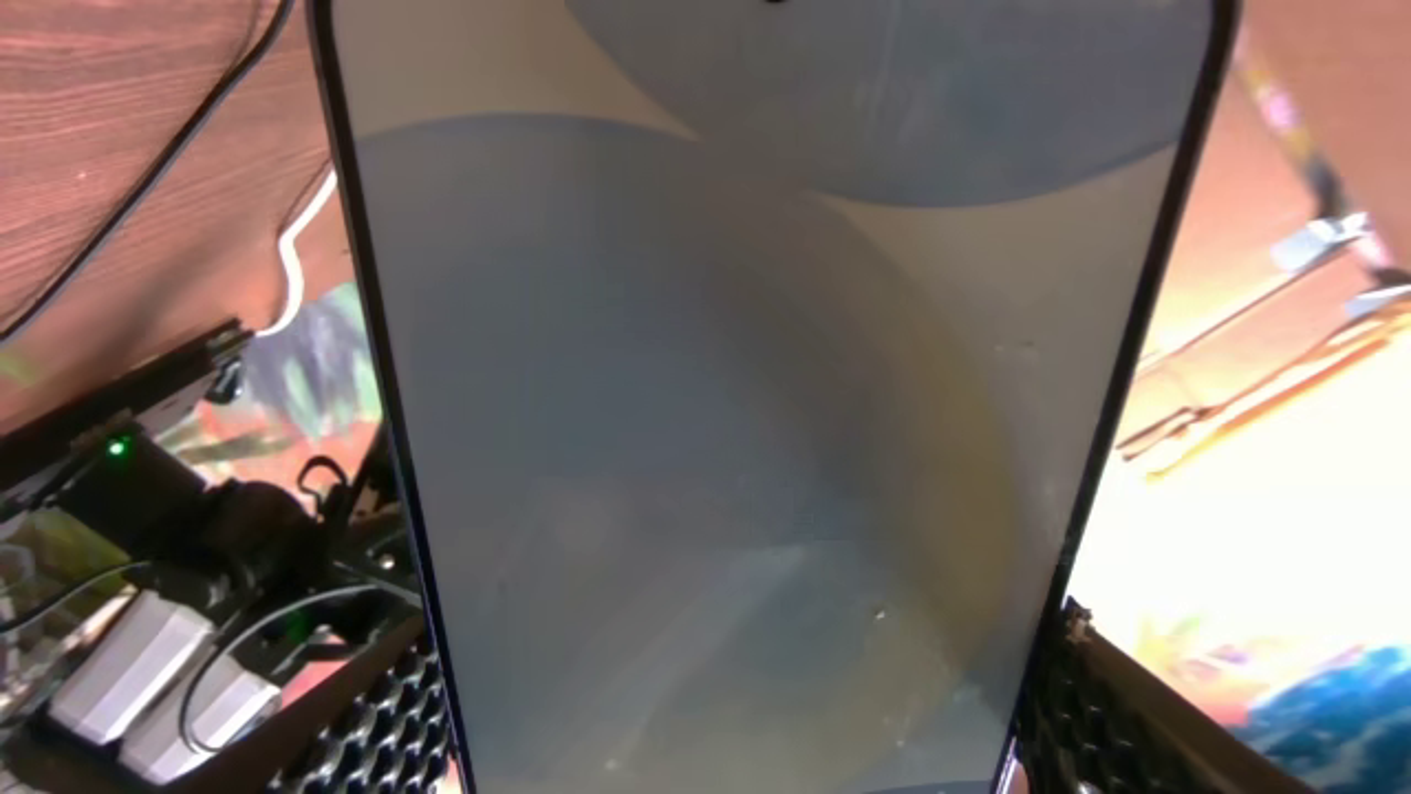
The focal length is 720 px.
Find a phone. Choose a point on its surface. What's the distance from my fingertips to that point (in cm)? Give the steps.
Where the fingertips would meet: at (700, 652), depth ≈ 9.5 cm
Phone: at (761, 232), depth ≈ 6.4 cm
Forward = object depth − fingertip depth = 6.4 − 9.5 = -3.1 cm
Right of the fingertips ≈ 0.6 cm
Down from the fingertips ≈ -4.8 cm
Straight-line distance = √(forward² + right² + down²) = √((-3.1)² + 0.6² + (-4.8)²) = 5.7 cm
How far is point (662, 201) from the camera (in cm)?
6.3
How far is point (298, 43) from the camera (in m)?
0.345
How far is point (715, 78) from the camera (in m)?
0.059
